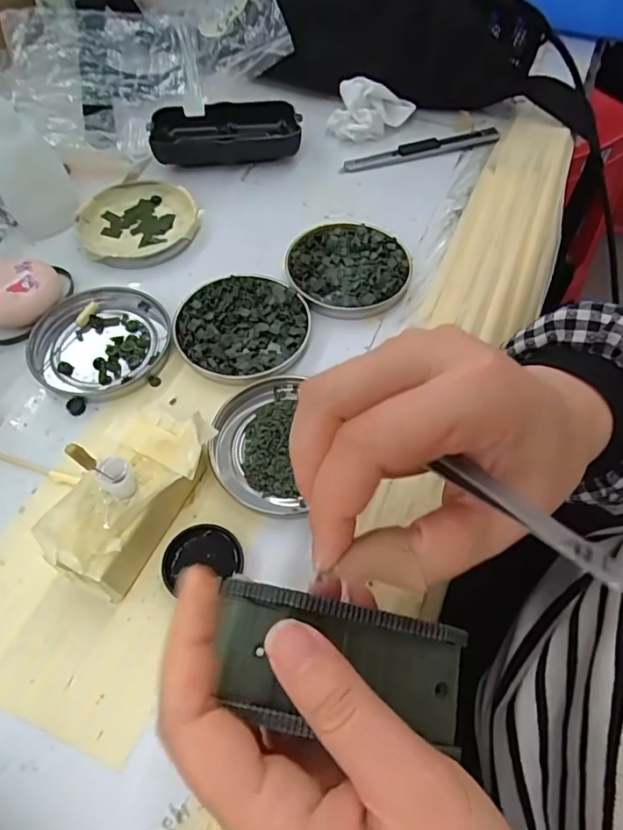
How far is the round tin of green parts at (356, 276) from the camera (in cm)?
34.4
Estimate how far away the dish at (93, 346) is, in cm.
31.4
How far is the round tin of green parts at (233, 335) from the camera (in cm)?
31.7
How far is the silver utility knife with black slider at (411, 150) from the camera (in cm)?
41.7
